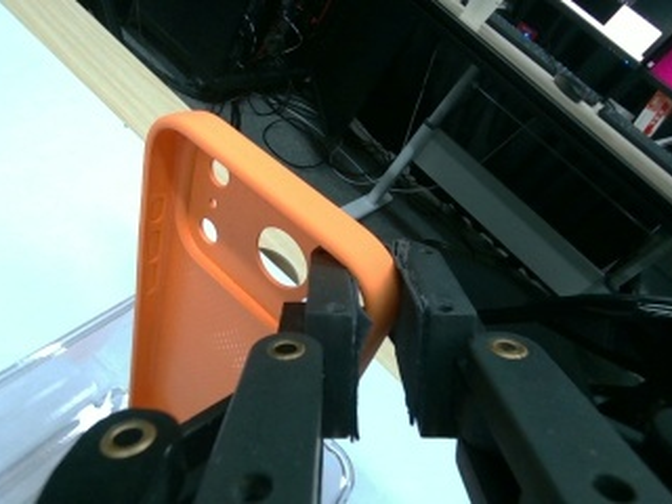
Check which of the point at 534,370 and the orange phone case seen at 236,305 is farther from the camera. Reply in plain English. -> The orange phone case seen at 236,305 is further away.
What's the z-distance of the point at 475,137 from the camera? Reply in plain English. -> Depth: 165.5 cm.
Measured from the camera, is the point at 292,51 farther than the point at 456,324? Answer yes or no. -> yes
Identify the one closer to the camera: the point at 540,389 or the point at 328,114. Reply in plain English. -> That would be the point at 540,389.
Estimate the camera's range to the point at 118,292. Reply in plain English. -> It's about 24.1 cm away.
